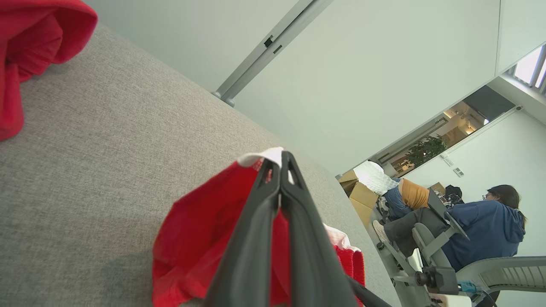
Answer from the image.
The spot at (302, 16) — depth? Answer: 56.7 cm
The spot at (332, 70) — depth? Answer: 71.1 cm
The spot at (371, 259) — depth? Answer: 46.4 cm
The spot at (361, 183) — depth? Answer: 129.7 cm
The spot at (183, 154) — depth? Answer: 22.2 cm
The spot at (307, 30) — depth? Answer: 59.9 cm
How far away from the viewer does the spot at (284, 90) sit? Answer: 73.7 cm
Estimate the real-world distance between the spot at (183, 154) and the spot at (284, 90). Answer: 57.3 cm
